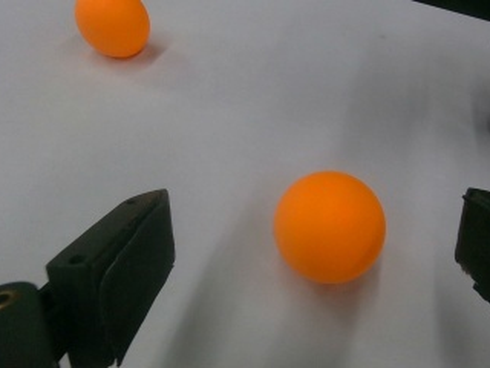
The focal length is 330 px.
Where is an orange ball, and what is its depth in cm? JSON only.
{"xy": [328, 221], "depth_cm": 10.5}
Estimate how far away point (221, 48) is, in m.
0.226
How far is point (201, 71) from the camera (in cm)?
20.7
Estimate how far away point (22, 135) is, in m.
0.160
